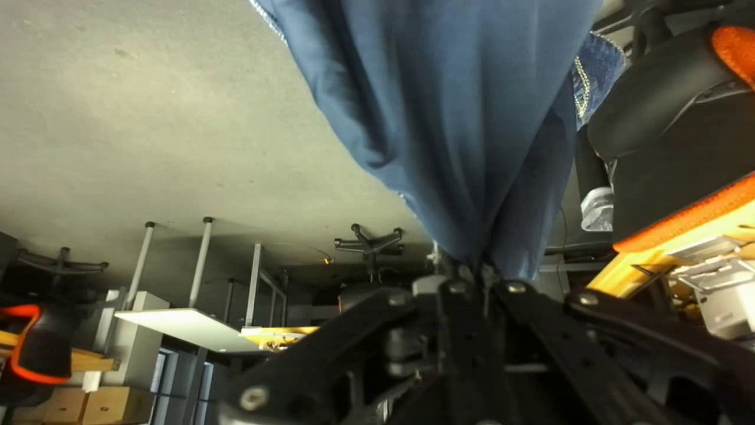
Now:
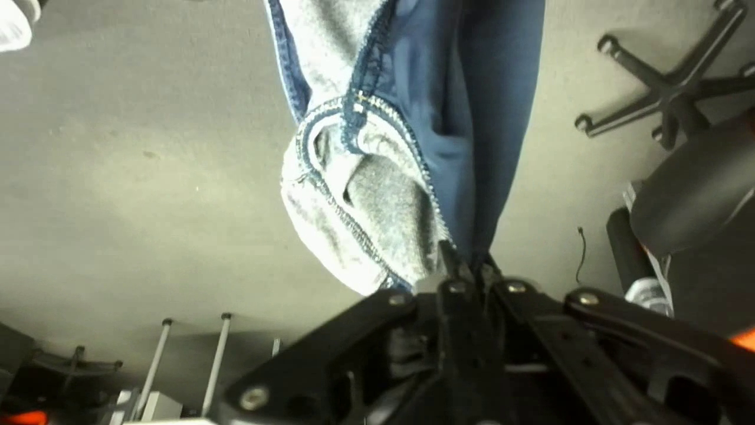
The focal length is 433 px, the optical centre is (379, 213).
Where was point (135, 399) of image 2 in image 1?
[124, 296]
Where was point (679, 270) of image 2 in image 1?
[624, 172]
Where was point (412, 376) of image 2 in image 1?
on the gripper
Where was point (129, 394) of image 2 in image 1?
[117, 293]
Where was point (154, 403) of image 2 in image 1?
[143, 299]
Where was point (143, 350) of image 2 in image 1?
[128, 251]
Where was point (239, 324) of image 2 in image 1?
[221, 228]
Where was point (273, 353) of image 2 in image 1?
[255, 256]
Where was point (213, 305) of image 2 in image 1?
[194, 209]
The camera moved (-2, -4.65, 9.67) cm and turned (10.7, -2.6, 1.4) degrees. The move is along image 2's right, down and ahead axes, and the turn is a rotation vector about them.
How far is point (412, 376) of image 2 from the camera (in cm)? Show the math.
Match in image 1: it moves with the camera, so can't triangulate
Depth ≈ 12.4 cm
